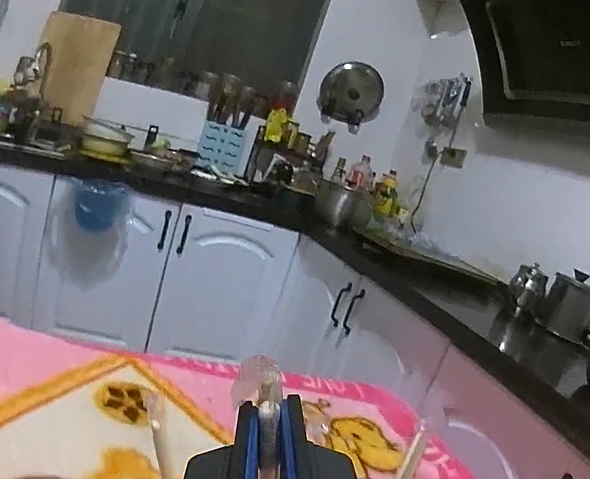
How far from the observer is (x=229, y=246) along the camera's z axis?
148.8cm

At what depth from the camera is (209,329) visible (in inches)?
60.74

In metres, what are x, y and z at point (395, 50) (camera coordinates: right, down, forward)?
(0.488, -0.920, 2.080)

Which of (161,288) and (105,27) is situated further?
(105,27)

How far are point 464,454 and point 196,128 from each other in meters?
1.62

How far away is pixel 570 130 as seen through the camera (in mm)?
1193

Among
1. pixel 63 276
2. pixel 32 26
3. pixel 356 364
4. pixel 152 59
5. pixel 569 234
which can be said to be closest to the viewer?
pixel 356 364

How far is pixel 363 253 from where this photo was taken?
1.18 meters

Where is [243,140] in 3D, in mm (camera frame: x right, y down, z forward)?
(-215, -430, 1958)

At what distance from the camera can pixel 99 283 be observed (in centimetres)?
138.8

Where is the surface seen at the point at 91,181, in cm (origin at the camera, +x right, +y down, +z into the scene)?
(-60.5, -18.9, 129.8)

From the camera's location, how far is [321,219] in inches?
63.61

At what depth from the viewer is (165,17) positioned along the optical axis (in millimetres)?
1887

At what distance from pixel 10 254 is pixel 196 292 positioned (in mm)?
628

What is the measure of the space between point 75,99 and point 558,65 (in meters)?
1.72

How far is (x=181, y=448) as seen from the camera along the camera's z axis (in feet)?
1.53

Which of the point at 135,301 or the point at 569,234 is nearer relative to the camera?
the point at 569,234

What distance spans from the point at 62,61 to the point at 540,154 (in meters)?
1.80

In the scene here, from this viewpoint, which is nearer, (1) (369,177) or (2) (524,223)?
(2) (524,223)

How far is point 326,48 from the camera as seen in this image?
6.546 ft

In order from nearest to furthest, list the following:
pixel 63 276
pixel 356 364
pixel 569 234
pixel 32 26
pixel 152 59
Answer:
1. pixel 356 364
2. pixel 569 234
3. pixel 63 276
4. pixel 32 26
5. pixel 152 59

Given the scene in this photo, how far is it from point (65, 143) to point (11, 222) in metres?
0.45

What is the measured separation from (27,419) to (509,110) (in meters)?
1.56
